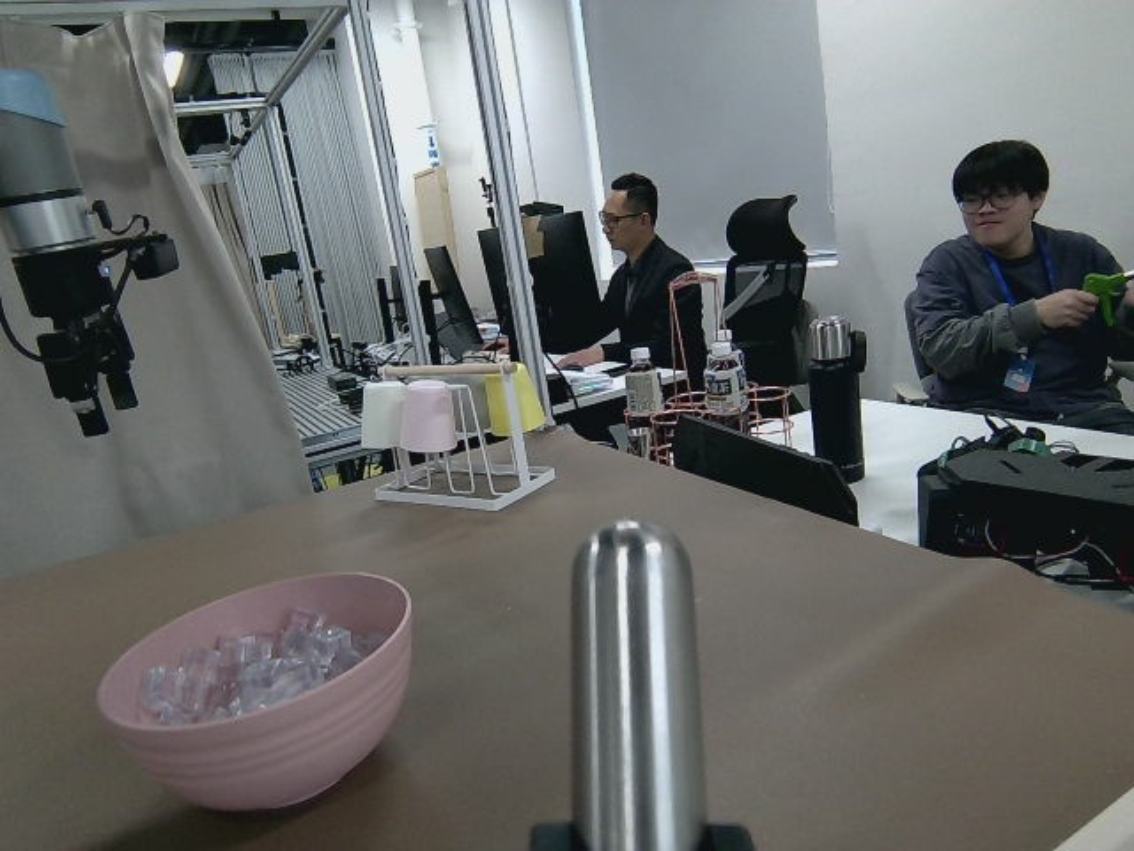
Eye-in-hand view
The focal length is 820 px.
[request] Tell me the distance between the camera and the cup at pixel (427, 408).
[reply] 1.062 m
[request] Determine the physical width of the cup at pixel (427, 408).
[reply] 0.065 m
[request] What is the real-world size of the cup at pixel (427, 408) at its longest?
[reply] 0.093 m
